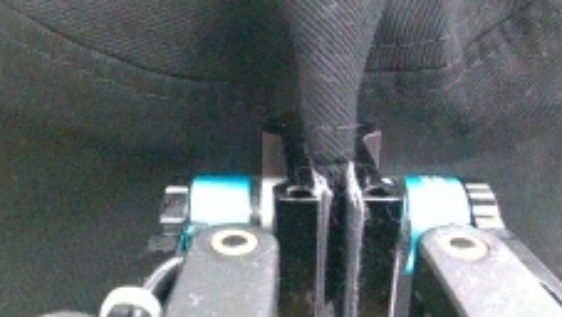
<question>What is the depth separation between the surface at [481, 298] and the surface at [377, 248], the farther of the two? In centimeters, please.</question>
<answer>Depth difference is 2.3 centimeters.</answer>
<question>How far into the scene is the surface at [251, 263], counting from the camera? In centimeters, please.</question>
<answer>Somewhere near 7.1 centimeters.</answer>
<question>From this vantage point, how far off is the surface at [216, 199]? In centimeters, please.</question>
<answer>Around 8.8 centimeters.</answer>
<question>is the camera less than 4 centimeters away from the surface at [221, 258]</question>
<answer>No.</answer>
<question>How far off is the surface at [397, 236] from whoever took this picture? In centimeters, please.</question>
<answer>8.9 centimeters, roughly.</answer>
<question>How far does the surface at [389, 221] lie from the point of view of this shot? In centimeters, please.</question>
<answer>Approximately 8.8 centimeters.</answer>
